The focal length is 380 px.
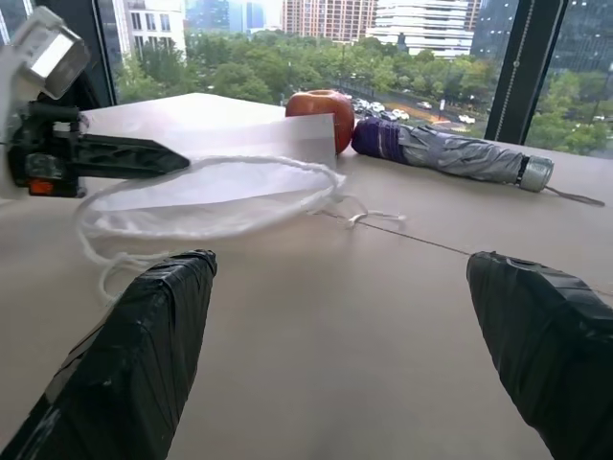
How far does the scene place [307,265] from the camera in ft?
0.956

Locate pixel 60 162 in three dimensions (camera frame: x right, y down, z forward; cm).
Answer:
(-15.9, -4.4, 25.0)

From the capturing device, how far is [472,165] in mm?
443

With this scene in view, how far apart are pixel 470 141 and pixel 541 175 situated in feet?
0.288

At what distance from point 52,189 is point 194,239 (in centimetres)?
10.1

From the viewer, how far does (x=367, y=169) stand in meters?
0.495

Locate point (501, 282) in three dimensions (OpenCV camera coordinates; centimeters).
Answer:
(4.6, 1.2, 8.5)

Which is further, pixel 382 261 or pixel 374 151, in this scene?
pixel 374 151

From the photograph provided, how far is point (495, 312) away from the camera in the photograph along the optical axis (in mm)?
88

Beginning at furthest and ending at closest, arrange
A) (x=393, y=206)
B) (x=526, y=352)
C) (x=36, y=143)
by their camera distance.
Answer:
(x=393, y=206) > (x=36, y=143) > (x=526, y=352)

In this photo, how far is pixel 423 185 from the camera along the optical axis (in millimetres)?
441

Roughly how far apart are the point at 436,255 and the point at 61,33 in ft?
0.995

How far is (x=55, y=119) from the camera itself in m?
0.242

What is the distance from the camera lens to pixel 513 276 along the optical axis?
8.1 cm

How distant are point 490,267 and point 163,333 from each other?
75 mm

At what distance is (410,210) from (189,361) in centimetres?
32.5

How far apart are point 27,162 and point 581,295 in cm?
28.9

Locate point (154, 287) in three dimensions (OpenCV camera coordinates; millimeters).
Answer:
(-28, 11, 72)

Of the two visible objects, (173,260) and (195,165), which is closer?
(173,260)

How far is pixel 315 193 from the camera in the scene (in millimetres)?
353

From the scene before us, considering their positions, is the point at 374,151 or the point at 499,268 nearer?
the point at 499,268

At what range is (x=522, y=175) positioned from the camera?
427mm

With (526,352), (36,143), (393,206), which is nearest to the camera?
(526,352)
